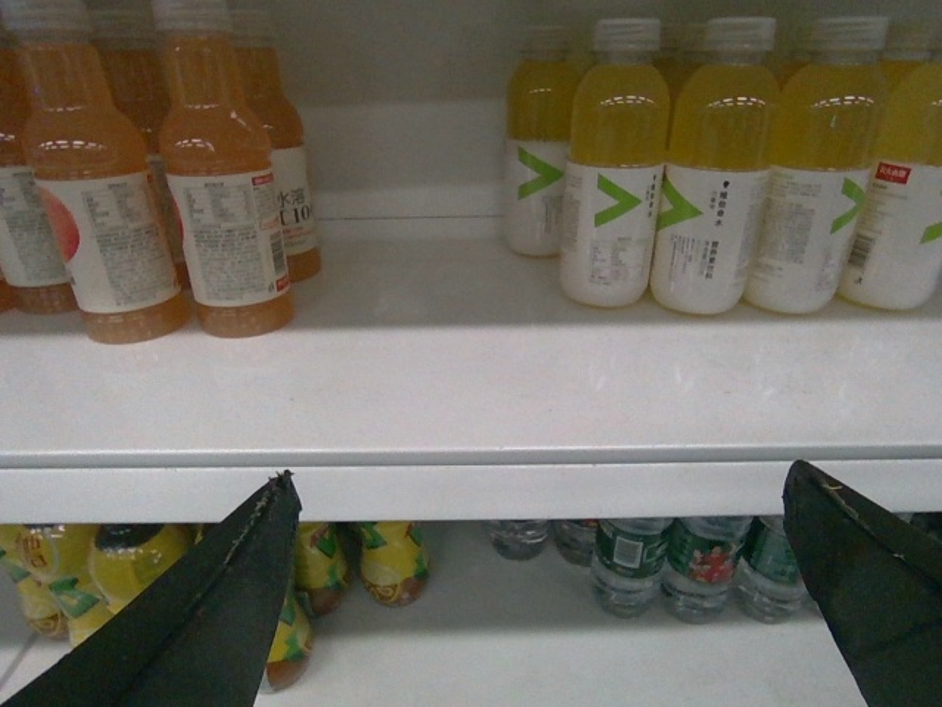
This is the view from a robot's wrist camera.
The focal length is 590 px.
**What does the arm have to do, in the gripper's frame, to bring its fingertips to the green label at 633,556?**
12.0 centimetres right, 32.3 centimetres down, 27.5 centimetres forward

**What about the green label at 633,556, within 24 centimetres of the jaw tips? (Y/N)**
N

